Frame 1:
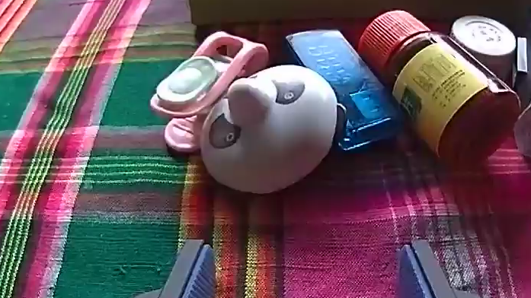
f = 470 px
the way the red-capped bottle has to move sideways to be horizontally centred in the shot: left.
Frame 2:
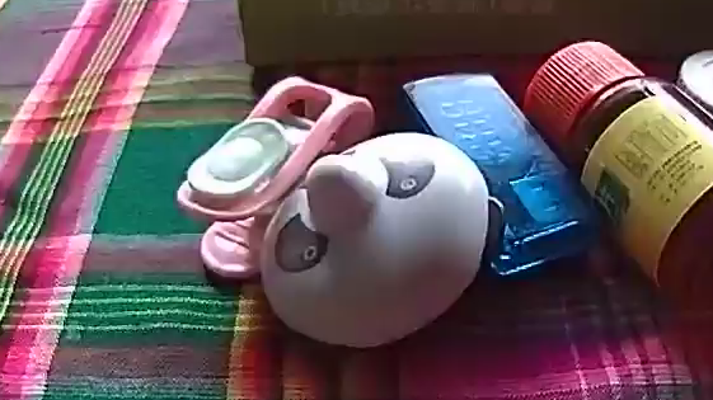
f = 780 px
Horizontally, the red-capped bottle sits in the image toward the right.
